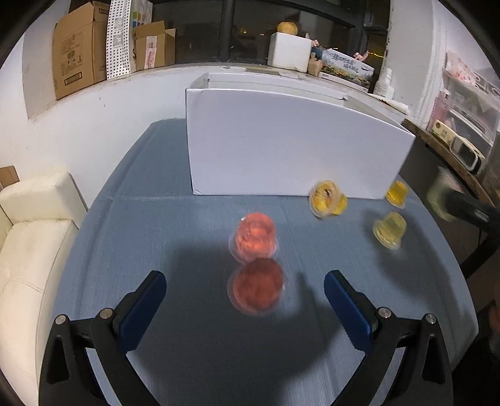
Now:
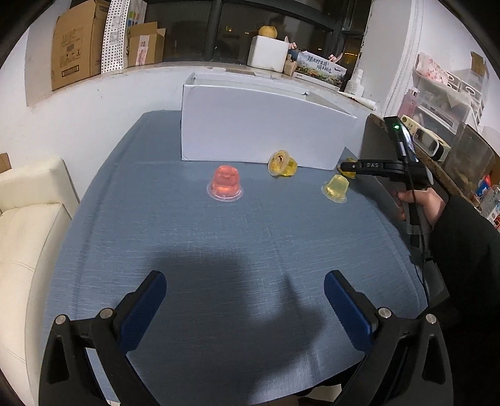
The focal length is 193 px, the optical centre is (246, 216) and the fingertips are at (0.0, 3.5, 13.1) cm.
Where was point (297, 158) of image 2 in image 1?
[345, 189]
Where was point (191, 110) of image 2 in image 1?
[200, 122]
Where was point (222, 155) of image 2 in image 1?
[249, 187]
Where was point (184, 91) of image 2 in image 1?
[187, 97]
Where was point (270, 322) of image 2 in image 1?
out of view
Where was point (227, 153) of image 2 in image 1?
[255, 184]
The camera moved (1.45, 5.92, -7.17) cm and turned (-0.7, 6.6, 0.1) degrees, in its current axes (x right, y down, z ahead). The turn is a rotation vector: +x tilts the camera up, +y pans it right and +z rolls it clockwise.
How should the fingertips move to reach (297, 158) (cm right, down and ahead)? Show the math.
Match in image 1: (345, 189)
Lens distortion: large, but it mostly cancels out here
Without the rotation = (345, 189) rotated by (0.7, -6.6, -0.1) degrees = (318, 188)
Shift in y = 188 - 158 = 30 px
Pixels from centre = 188 - 216 = -28 px
Depth = (focal length * move down - pixels from centre * move ahead) / shift = (193 * 5.92 - (-28) * (-7.17)) / 30 = (1142.56 - 200.76) / 30 = 941.8 / 30 = 31.4 cm
Right of the camera: about 8.7 cm
Down from the camera: about -9.9 cm
From the fingertips = (right, down, depth) - fingertips = (8.7, -9.9, 31.4) - (0.0, 3.5, 13.1) = (8.7, -13.4, 18.3) cm
Would the fingertips close on that exact spot? no
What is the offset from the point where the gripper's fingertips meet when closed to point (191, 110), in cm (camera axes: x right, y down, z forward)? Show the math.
Match in image 1: (200, 122)
Lens distortion: too large to triangulate
Estimated depth: about 22.2 cm
Right of the camera: about -7.3 cm
Down from the camera: about -14.2 cm
From the fingertips = (right, down, depth) - fingertips = (-7.3, -14.2, 22.2) - (0.0, 3.5, 13.1) = (-7.3, -17.7, 9.1) cm
Would the fingertips close on that exact spot? no
